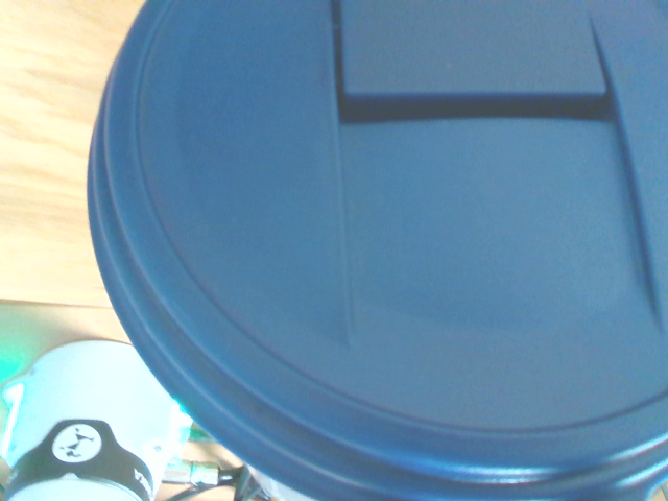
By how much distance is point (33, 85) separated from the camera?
32.2cm

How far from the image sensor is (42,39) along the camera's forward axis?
0.308 metres

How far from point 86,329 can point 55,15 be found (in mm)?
298

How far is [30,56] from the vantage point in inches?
12.33

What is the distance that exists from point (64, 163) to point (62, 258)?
65 millimetres

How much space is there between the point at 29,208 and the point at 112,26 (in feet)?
0.392

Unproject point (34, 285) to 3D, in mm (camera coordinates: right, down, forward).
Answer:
(-184, 25, 391)

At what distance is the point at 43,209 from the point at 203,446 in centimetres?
36.0

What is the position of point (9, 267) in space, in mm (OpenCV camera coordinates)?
(-195, 14, 383)

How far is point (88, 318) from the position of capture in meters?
0.525

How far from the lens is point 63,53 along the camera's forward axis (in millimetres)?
313

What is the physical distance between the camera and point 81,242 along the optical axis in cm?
37.7

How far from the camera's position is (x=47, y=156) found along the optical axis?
345 millimetres

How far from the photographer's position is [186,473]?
621mm
